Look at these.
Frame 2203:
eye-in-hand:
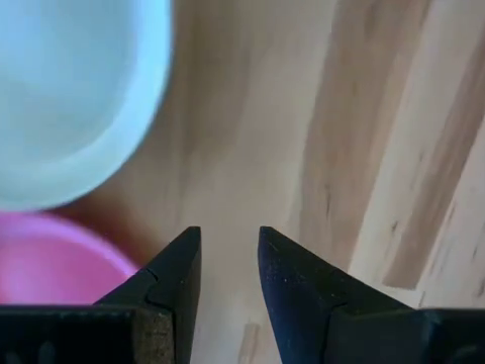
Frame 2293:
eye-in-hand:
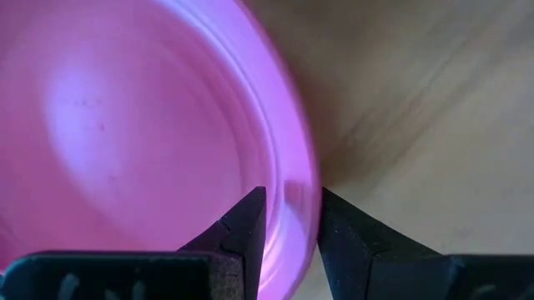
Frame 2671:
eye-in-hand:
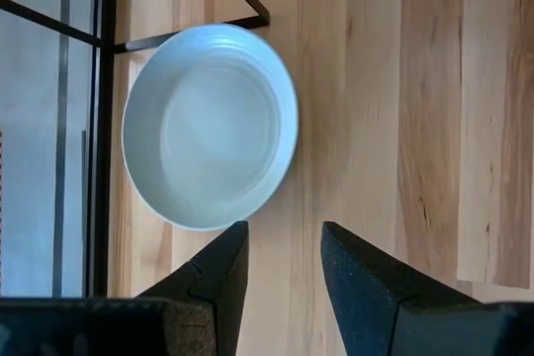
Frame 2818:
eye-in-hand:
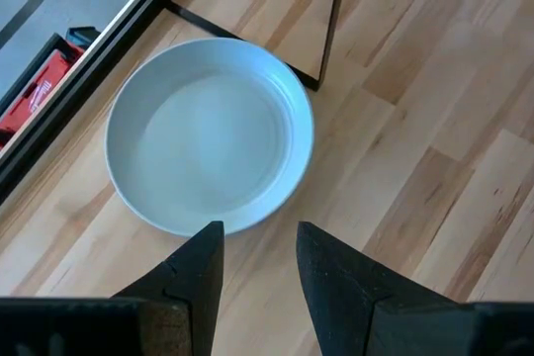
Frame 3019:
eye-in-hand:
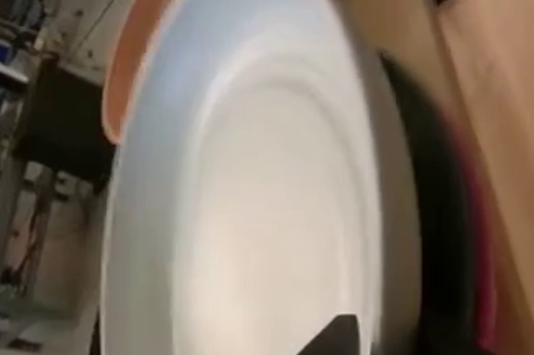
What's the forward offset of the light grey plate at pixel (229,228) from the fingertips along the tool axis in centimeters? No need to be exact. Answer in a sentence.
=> Ignoring sideways offset, the light grey plate at pixel (229,228) is ahead of the fingertips along the gripper's axis by 10 centimeters.
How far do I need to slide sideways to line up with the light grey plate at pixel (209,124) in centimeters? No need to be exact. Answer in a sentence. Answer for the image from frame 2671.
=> For the fingers to line up with the light grey plate at pixel (209,124), the hand should shift 6 centimeters left.
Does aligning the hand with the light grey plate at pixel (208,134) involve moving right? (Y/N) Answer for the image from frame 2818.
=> N
